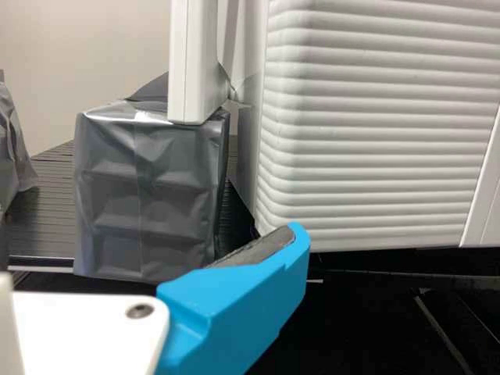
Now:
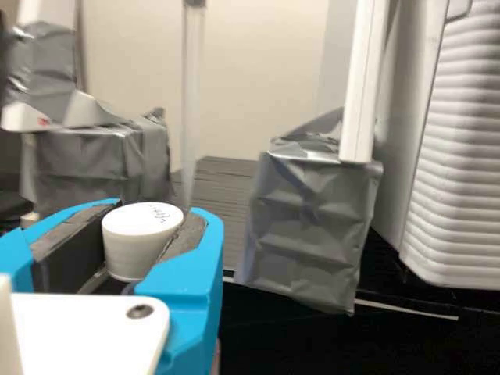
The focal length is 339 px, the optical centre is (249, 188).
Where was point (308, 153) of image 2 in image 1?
[137, 114]
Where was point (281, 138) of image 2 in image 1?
[124, 100]
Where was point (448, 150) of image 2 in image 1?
[279, 104]
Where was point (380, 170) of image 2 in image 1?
[219, 131]
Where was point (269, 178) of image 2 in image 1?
[92, 146]
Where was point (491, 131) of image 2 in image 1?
[319, 80]
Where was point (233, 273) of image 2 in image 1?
[72, 262]
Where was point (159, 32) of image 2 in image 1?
out of view
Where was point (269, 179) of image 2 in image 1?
[92, 147]
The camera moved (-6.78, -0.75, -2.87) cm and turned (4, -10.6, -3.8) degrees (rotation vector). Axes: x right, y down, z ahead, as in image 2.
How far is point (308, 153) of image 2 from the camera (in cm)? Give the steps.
Same point in image 1: (137, 114)
Lens distortion: small
Without the rotation = (137, 114) rotated by (-4, 10.6, 3.8) degrees = (208, 136)
Disparity in x = 208 - 308 = -100 px
Pixels from centre = 208 - 249 = -41 px
Depth = (focal length * move right - pixels from centre * move ahead) / disparity = (339 * (-6.78) - (-41) * (-2.87)) / (-100) = (-2298.42 - 117.67) / (-100) = -2416.09 / (-100) = 24.2 cm
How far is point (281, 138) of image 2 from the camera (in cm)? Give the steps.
Same point in image 1: (124, 100)
Lens distortion: small
Without the rotation = (124, 100) rotated by (-4, 10.6, 3.8) degrees = (198, 123)
Disparity in x = 198 - 281 = -83 px
Pixels from centre = 198 - 249 = -51 px
Depth = (focal length * move right - pixels from centre * move ahead) / disparity = (339 * (-6.78) - (-51) * (-2.87)) / (-83) = (-2298.42 - 146.37) / (-83) = -2444.79 / (-83) = 29.5 cm
